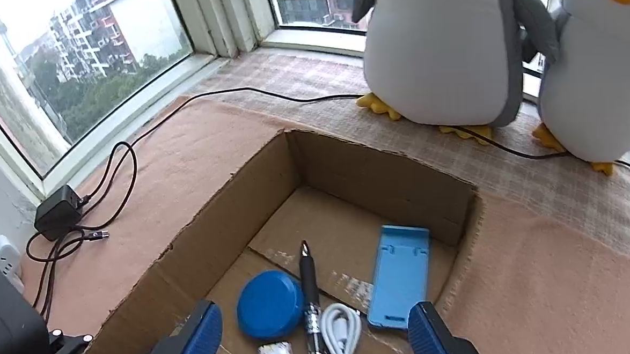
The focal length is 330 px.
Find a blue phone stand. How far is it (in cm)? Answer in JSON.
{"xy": [399, 273], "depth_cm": 22.6}
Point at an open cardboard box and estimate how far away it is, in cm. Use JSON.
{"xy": [381, 174], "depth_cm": 23.9}
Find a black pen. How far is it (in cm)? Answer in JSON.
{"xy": [312, 324], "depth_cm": 21.1}
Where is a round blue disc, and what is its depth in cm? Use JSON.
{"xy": [270, 311], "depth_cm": 22.1}
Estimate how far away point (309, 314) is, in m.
0.215
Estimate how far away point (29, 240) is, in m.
0.305
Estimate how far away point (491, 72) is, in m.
0.251
